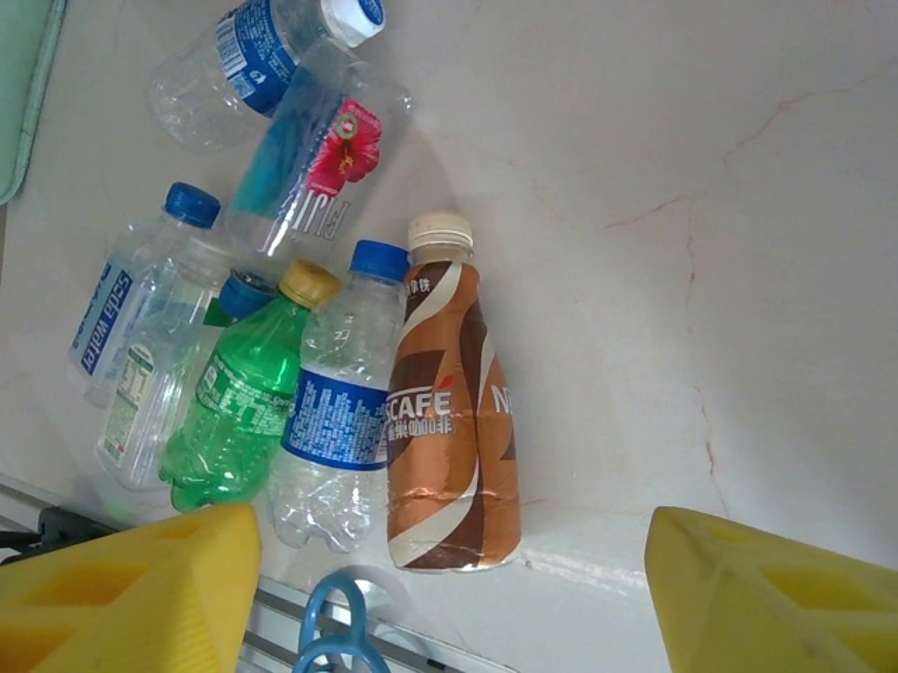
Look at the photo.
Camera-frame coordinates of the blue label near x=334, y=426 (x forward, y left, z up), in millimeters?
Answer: (261, 53, -43)
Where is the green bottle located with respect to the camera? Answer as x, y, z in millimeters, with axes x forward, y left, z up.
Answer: (307, 128, -70)
